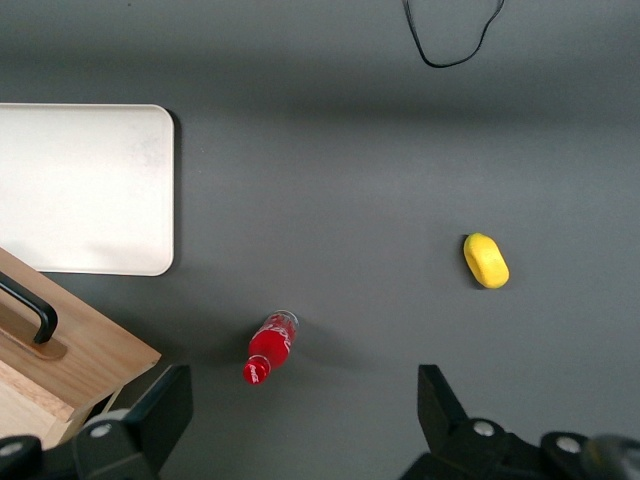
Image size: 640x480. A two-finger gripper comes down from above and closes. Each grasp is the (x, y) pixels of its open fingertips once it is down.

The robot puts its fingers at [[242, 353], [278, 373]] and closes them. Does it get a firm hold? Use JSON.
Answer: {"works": true}

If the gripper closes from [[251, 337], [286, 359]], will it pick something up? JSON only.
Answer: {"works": false, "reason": "slips"}

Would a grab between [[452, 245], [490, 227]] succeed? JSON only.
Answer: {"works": false, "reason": "slips"}

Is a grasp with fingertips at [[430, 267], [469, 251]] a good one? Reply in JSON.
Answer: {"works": false, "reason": "finger_hits_object"}

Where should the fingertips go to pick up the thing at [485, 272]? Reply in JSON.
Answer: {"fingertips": [[463, 268], [501, 251]]}

